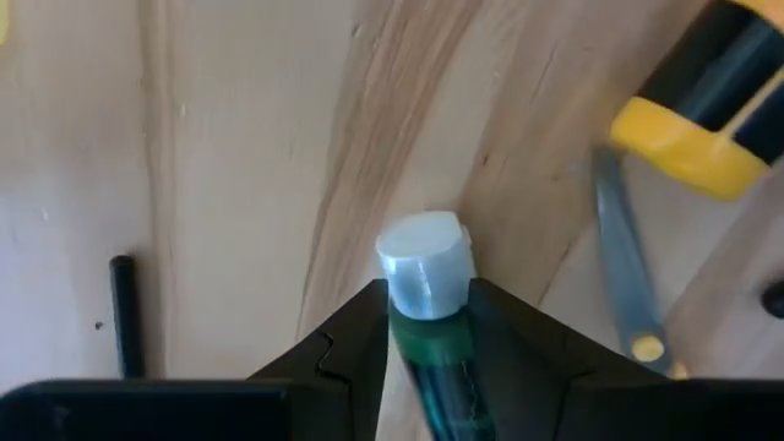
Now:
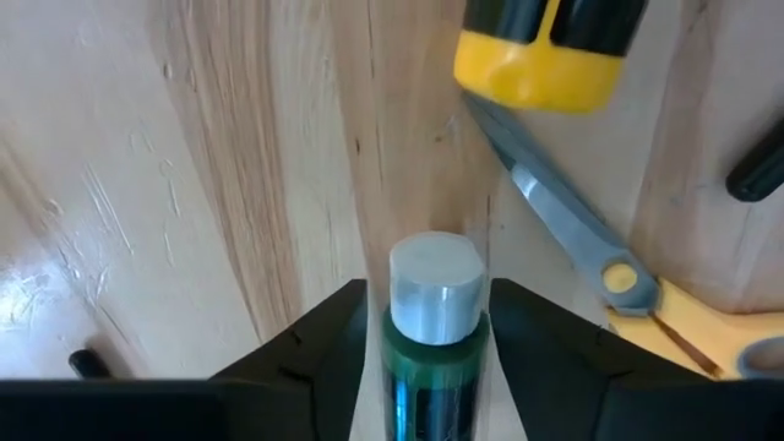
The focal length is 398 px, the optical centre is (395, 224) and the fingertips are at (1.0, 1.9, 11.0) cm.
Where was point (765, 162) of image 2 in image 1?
out of view
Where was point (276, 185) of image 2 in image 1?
[397, 166]
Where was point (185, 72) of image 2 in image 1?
[372, 36]
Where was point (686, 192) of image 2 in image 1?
[727, 294]
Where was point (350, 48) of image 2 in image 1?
[522, 74]
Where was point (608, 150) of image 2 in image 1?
[683, 234]
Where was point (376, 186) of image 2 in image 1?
[483, 198]
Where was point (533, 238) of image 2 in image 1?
[590, 289]
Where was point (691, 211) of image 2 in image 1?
[724, 309]
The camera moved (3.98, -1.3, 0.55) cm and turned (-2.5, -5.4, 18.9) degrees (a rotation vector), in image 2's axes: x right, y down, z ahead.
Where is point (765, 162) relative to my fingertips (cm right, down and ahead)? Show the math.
Same point in image 1: out of view, so can't triangulate
Depth by eye: about 10.8 cm
Right of the camera: about 10.2 cm
Down from the camera: about -1.7 cm
Offset = (right, down, depth) - fingertips = (10.2, -1.7, 10.8) - (1.0, 1.9, 11.0) = (9.2, -3.6, -0.2) cm
Between the fingers? no
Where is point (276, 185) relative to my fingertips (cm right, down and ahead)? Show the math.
Same point in image 1: (397, 166)
Lens distortion: small
With the camera's turn undone = (397, 166) rotated by (2.5, 5.4, -18.9) degrees = (412, 145)
Parallax in x = 412 - 276 = 136 px
Pixels from centre = 412 - 395 = 17 px
Depth = (focal length * move right - pixels from centre * move ahead) / parallax = (398 * 3.98 - 17 * 0.55) / 136 = (1584.04 - 9.35) / 136 = 1574.69 / 136 = 11.6 cm
Right of the camera = (x - centre x) * depth / focal length = (276 - 395) * 11.6 / 398 = -3.5 cm
Down from the camera = (y - centre y) * depth / focal length = (185 - 224) * 11.6 / 398 = -1.1 cm
Offset = (right, down, depth) - fingertips = (-3.5, -1.1, 11.6) - (1.0, 1.9, 11.0) = (-4.5, -3.0, 0.6) cm
Between the fingers? no
